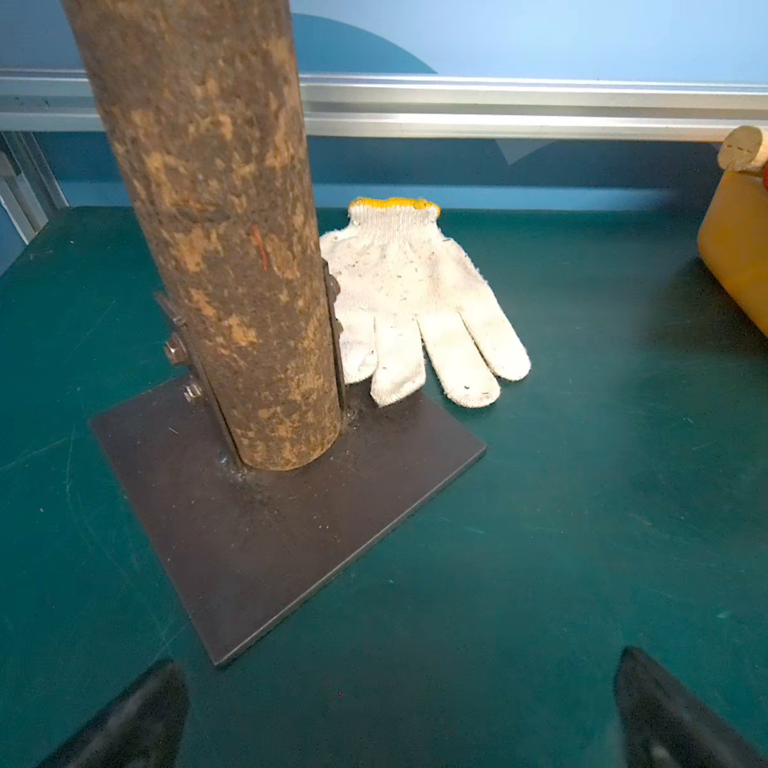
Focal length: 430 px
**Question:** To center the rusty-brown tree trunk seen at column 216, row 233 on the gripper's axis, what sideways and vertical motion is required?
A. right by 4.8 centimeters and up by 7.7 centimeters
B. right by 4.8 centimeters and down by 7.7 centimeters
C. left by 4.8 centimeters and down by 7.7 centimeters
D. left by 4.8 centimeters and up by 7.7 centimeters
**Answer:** D

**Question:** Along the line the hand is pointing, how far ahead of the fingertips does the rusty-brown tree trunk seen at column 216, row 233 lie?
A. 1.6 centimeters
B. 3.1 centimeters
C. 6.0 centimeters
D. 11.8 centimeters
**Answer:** C

